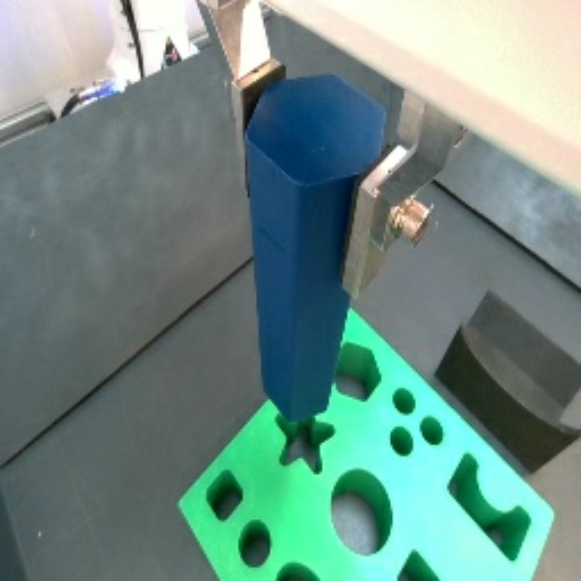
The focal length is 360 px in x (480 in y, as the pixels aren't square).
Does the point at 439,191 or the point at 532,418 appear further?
the point at 439,191

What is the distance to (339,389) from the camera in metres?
0.399

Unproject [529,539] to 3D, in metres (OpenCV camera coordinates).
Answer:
(0.200, 0.150, 0.286)

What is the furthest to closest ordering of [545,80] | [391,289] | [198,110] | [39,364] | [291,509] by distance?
[391,289] > [198,110] > [39,364] > [291,509] > [545,80]

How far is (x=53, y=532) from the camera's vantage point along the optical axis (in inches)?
13.01

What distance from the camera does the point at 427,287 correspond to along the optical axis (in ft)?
1.574

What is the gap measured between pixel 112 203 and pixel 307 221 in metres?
0.307

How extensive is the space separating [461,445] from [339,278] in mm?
241

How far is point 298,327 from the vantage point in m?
0.168

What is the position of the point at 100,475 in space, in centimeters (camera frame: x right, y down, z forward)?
(-18.4, 13.8, 35.6)

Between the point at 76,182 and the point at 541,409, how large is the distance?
0.513 meters

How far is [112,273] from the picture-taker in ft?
1.249

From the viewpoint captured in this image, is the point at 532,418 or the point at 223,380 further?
the point at 223,380

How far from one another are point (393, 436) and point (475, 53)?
0.312 metres

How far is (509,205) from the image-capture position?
1.734ft

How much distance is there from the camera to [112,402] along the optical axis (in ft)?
1.291

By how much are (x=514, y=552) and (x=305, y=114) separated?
318mm

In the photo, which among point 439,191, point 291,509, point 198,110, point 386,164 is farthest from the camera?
point 439,191

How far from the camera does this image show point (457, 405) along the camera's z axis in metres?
0.395

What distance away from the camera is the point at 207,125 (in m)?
0.429

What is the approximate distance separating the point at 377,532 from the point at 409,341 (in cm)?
17.7

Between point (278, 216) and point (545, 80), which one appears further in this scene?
point (278, 216)

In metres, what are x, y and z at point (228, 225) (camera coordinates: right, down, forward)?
(-0.073, -0.066, 0.467)
